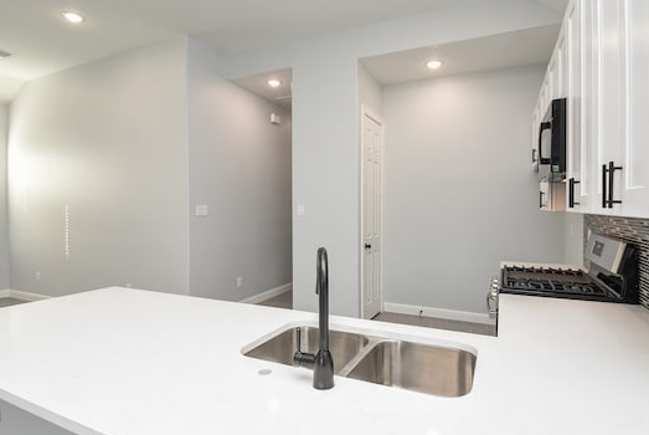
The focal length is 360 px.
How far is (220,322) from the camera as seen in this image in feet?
4.72

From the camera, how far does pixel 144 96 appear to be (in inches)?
156

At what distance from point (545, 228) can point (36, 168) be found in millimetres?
6252

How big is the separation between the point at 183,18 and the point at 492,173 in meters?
3.36

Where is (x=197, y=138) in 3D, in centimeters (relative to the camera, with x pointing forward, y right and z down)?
(380, -130, -83)

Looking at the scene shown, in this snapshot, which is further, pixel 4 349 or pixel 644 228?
pixel 644 228

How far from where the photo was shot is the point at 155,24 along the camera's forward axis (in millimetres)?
3459

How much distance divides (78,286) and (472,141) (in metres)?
4.94

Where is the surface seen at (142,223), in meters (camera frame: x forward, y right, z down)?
(4.06, -1.97, 0.05)

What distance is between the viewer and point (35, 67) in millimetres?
4630

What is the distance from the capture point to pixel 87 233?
4.52 m

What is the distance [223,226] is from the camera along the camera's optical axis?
416 centimetres

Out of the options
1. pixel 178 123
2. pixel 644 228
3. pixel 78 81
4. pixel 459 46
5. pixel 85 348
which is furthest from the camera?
pixel 78 81

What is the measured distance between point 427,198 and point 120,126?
11.6ft

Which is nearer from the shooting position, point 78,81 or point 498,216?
point 498,216

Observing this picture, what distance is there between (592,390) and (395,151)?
341 cm

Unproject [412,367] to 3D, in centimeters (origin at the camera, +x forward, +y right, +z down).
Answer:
(126, 31, 52)

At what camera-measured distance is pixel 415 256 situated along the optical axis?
3997 millimetres

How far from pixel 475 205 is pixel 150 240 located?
3479mm

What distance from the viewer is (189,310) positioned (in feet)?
5.28

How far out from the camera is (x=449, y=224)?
3.81 metres

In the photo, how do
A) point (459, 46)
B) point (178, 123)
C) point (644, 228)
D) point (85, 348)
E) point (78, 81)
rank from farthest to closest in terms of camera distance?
point (78, 81) → point (178, 123) → point (459, 46) → point (644, 228) → point (85, 348)

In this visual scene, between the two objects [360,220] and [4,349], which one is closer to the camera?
[4,349]
